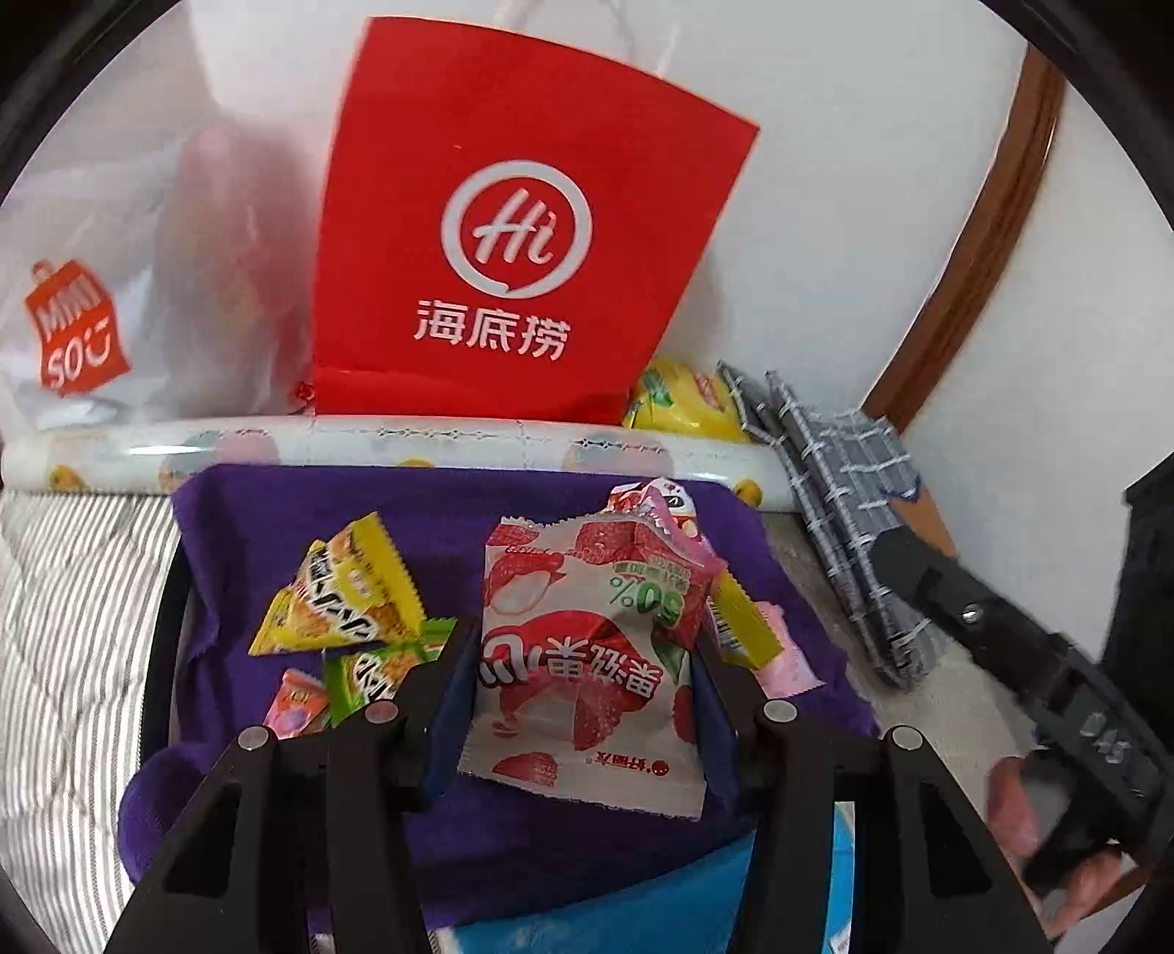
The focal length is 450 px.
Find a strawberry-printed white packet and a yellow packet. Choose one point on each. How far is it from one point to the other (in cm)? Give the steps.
Strawberry-printed white packet: at (593, 604), depth ≈ 9.8 cm
Yellow packet: at (352, 594), depth ≈ 14.8 cm
Offset in the image plane ≈ 8.7 cm
Depth offset = 14.8 - 9.8 = 5.0 cm
Total distance = √(offset in the image plane² + depth offset²) = √(8.7² + 5.0²) = 10.0 cm
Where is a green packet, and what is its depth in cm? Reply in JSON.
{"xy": [360, 677], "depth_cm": 14.7}
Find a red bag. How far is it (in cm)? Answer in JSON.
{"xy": [523, 197], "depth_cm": 20.1}
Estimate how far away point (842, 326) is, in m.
0.454
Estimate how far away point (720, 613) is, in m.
0.184
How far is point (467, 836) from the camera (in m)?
0.135
